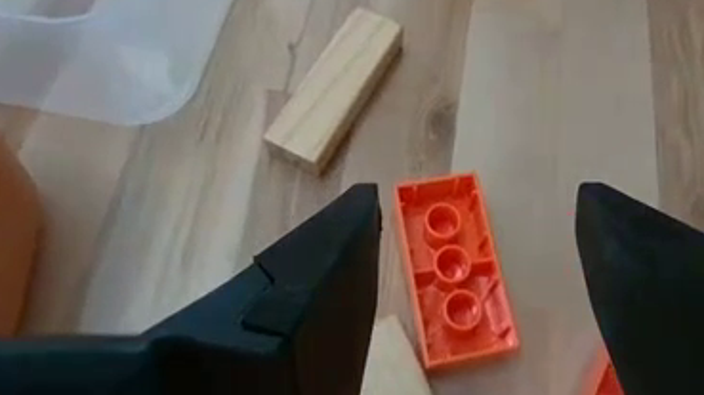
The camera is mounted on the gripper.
[request] Drawing a vertical line through the orange brick at (453, 271), how many of the tan brick at (334, 86) and the orange brick at (453, 271) lie strictly to its right in the picture: none or one?
a) none
b) one
[reply] a
[request] Which direction word would guide someone correctly about where the orange brick at (453, 271) is relative to the tan brick at (334, 86), right or left?
a) right
b) left
[reply] a
